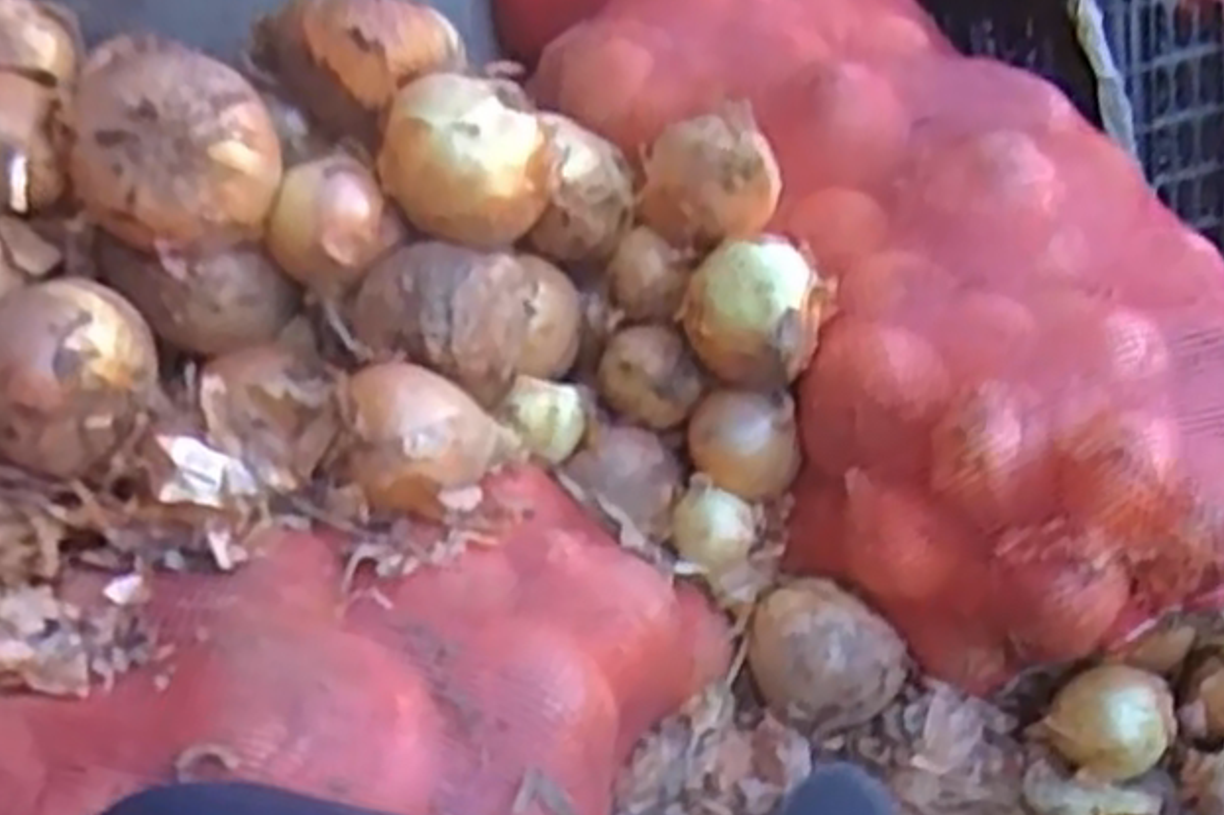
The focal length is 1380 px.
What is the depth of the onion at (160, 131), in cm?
76.4
